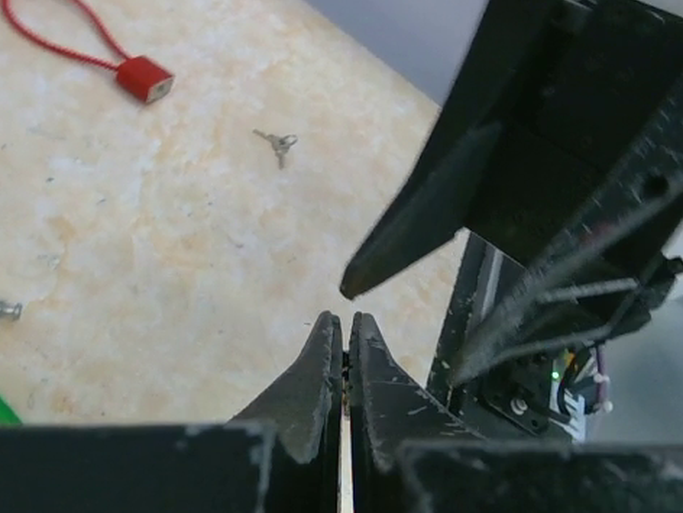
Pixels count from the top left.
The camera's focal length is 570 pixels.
distance camera to the surface at column 505, row 176: 8.4 in
viewer distance to the surface at column 93, row 161: 15.6 in
nearer item, the surface at column 426, row 418 vs the surface at column 442, row 151: the surface at column 426, row 418
depth margin the surface at column 5, row 234 over the surface at column 255, row 410: 9.9 in
spatial distance the surface at column 13, row 205 to the surface at column 442, row 151: 11.3 in
the surface at column 13, row 205 depth from viewpoint: 13.8 in
